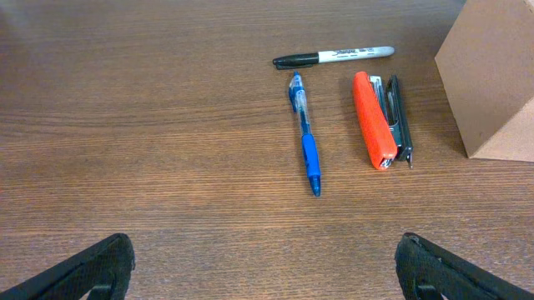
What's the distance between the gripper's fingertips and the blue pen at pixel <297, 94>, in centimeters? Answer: 20.0
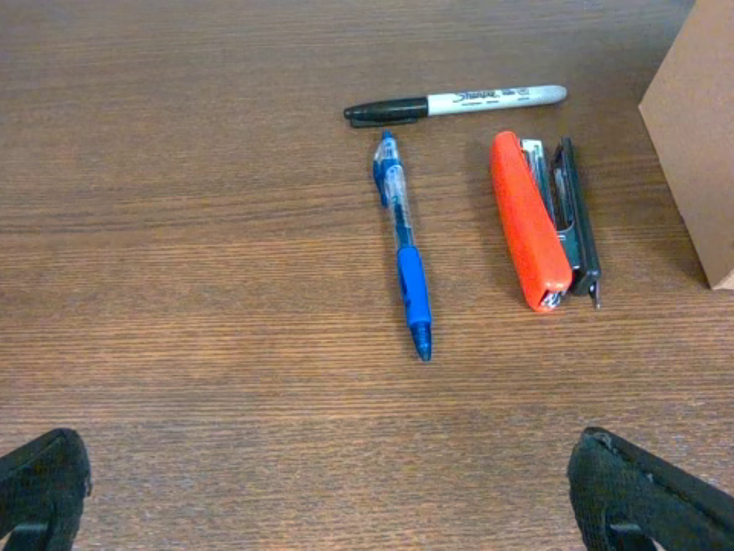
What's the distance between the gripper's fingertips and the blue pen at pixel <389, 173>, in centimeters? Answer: 20.0
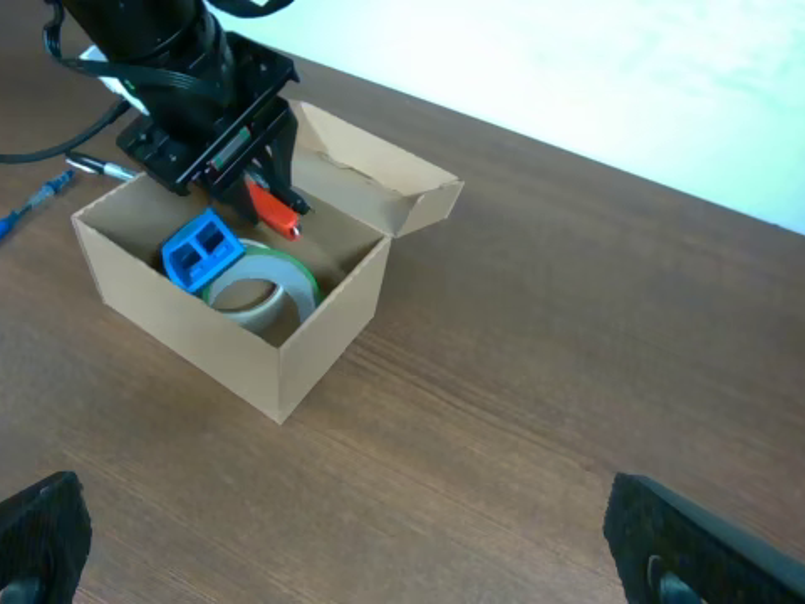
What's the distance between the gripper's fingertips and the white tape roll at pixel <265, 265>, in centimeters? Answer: 33.7
